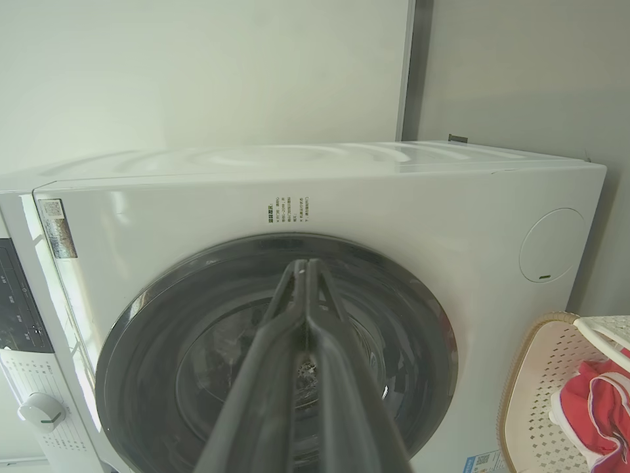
> distance camera the surface at (100, 198)
Roughly is fine. Tell me briefly.
14 inches.
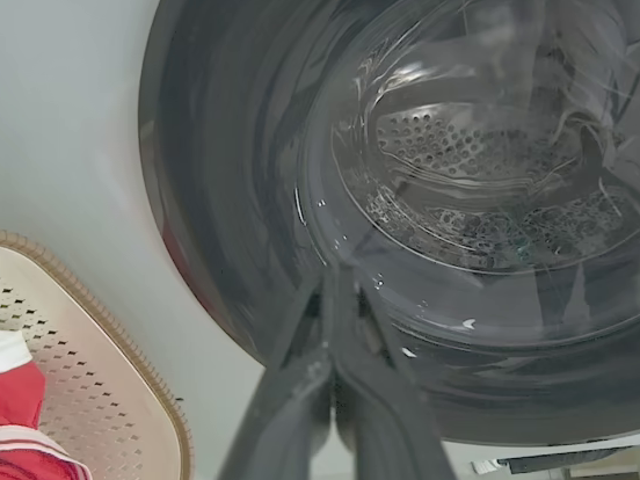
> distance camera the surface at (36, 75)
Roughly is fine. Tell me briefly.
15 inches.
